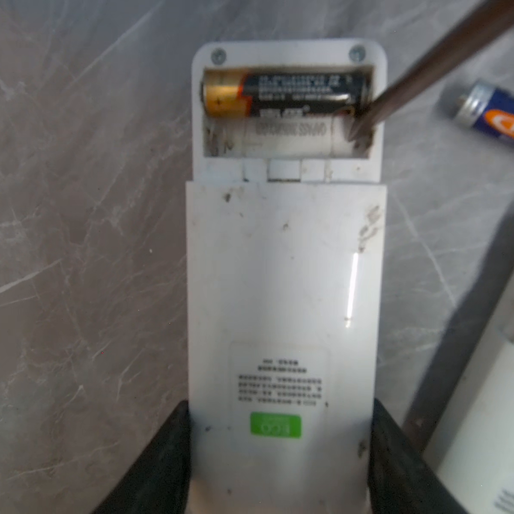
Q1. How far does the black-and-gold battery lie from the point of view of this shot?
A1. about 0.076 m

Q2. Longest visible extent of the black-and-gold battery?
A2. about 0.044 m

